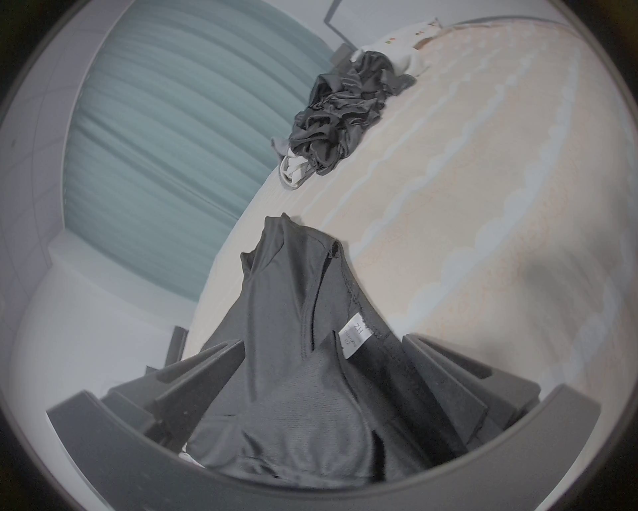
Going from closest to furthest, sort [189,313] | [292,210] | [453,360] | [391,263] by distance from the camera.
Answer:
[453,360] → [391,263] → [292,210] → [189,313]

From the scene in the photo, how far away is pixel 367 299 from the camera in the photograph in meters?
0.119

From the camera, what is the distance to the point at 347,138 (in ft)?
0.840

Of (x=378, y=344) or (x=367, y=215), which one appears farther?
(x=367, y=215)

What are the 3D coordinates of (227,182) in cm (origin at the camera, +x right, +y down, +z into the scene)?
(-83.4, -66.9, 138.6)

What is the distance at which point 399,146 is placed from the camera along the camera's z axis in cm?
17.3

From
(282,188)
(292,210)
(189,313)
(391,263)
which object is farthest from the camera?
(189,313)

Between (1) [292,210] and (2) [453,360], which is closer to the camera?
(2) [453,360]

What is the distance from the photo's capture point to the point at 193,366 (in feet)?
0.180

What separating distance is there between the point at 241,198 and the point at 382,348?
5.662 feet

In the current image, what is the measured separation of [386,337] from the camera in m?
0.098

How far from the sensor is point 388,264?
0.122 meters

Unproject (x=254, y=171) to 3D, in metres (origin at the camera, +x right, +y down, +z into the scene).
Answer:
(-0.578, -0.753, 1.389)

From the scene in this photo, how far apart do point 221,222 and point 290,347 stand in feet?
5.897

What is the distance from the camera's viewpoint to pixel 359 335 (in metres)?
0.111

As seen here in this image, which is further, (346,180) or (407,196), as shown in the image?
(346,180)

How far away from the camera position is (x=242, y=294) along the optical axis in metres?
0.327

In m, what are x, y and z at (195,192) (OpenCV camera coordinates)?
(-1.164, -0.595, 1.354)

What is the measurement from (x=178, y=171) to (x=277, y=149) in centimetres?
151.5

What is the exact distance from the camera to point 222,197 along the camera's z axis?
4.794 feet

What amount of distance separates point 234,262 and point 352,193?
498 mm

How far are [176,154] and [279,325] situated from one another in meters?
1.802
